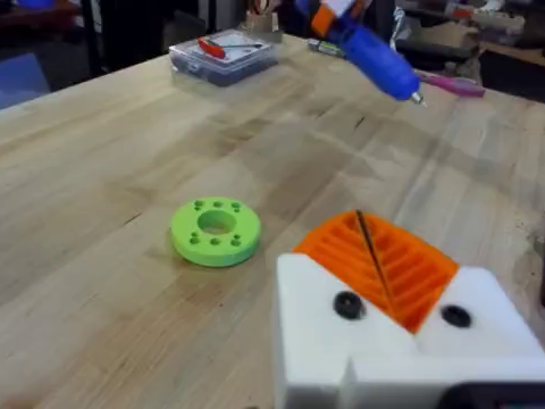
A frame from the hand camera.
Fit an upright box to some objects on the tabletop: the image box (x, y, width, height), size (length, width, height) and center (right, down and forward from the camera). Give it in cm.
1. green plastic ring: [170, 197, 91, 70]; [8.4, 8.3, 2.0]; [-5.6, 2.8, 40.8] cm

